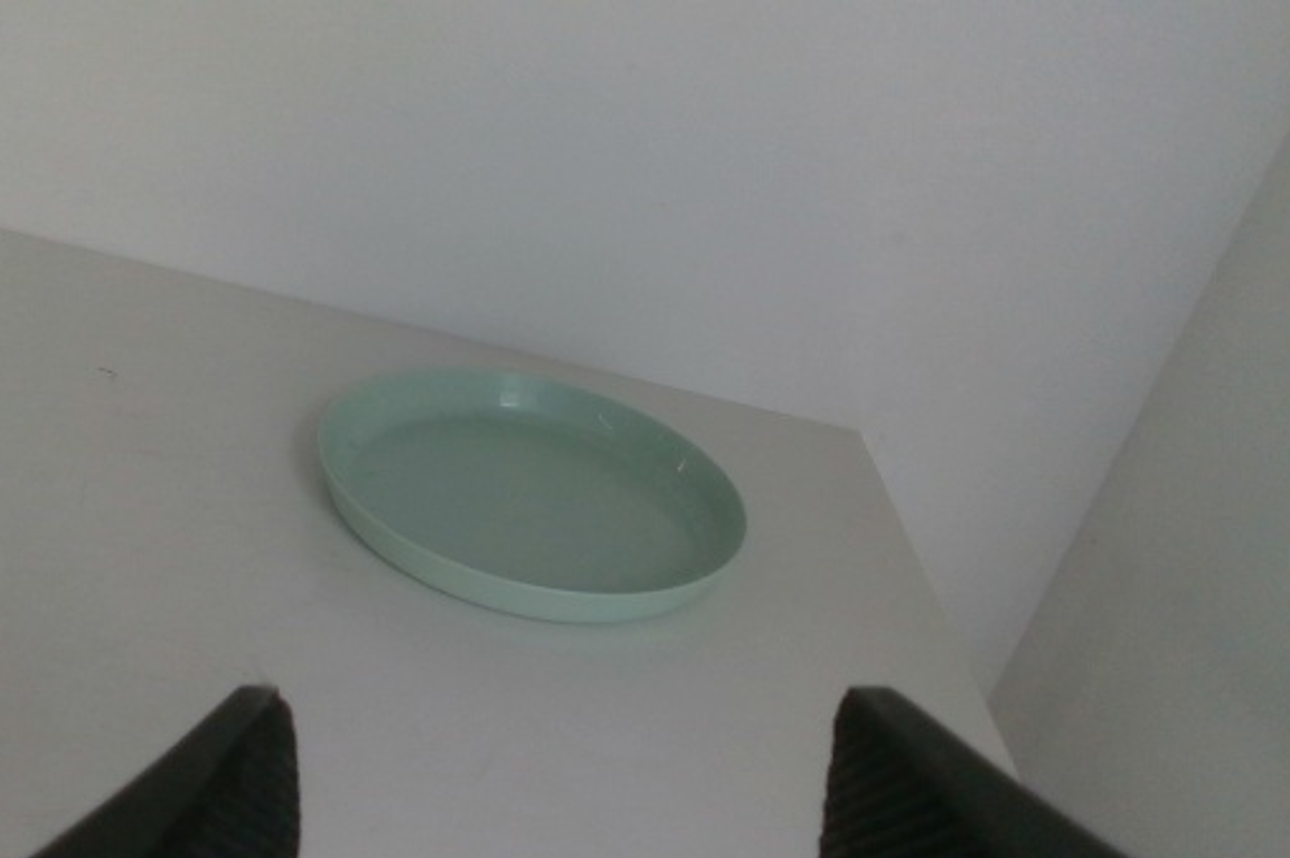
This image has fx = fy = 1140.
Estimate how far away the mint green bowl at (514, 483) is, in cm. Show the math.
True size ≈ 18.2 cm
Opposite edges: (319, 439), (735, 552)
Apparent size = √((735 − 319)² + (552 − 439)²) = 431 px
Depth = focal length × true size / apparent size = 1140 × 18.2 / 431 = 48.1 cm
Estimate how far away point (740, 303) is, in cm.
63.9
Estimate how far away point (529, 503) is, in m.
0.503
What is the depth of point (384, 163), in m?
0.613
